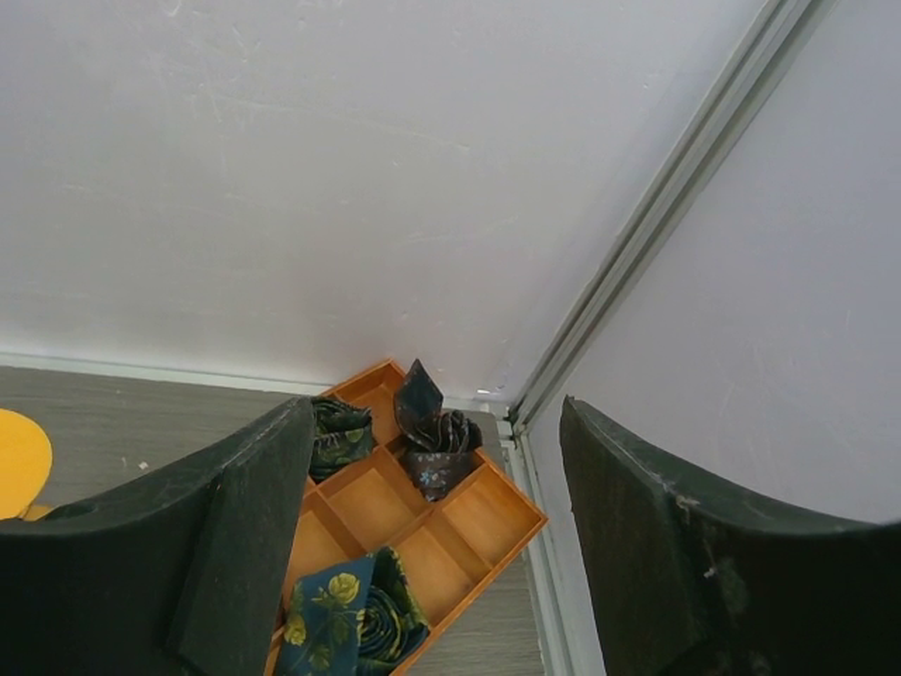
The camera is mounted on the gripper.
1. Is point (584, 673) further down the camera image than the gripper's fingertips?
yes
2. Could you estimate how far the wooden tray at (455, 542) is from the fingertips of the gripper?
43.7 cm
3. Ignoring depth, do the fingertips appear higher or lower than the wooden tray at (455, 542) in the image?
higher
